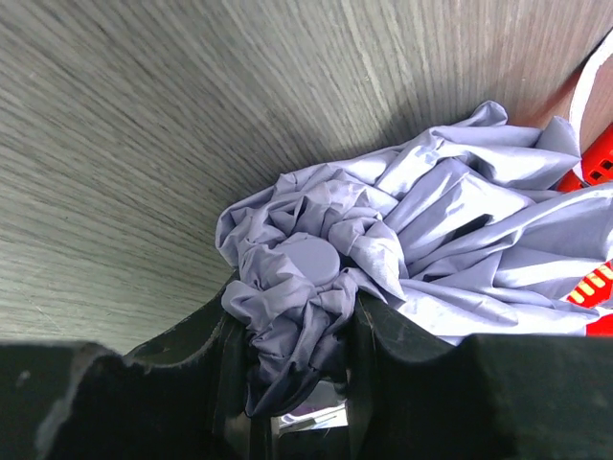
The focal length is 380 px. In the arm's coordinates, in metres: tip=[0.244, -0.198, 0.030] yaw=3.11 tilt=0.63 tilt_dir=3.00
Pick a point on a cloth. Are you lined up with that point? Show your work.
Cloth: at (316, 278)
Spot straight below the gripper: (271, 244)
Offset right in the image ≈ -0.008 m (measured in the arm's xy plane; from this camera angle, the point appears right of the landing spot)
Offset up in the image ≈ 0.040 m (measured in the arm's xy plane; from this camera angle, the point appears below the landing spot)
Image right, in the arm's axes = (cos(yaw), sin(yaw)) = (cos(3.11), sin(3.11)) = (-1.000, 0.032)
Image up, in the arm's axes = (-sin(yaw), cos(yaw)) = (-0.032, -1.000)
Move = offset right · image right + offset up · image up = -0.008 · (-1.000, 0.032) + 0.040 · (-0.032, -1.000) = (0.007, -0.040) m
New position = tip + move = (0.244, -0.198) + (0.007, -0.040) = (0.251, -0.238) m
Length of the move = √(0.007² + (-0.040)²) = 0.041 m
Lined up (within 0.02 m)? 0.041 ≥ 0.02, so no
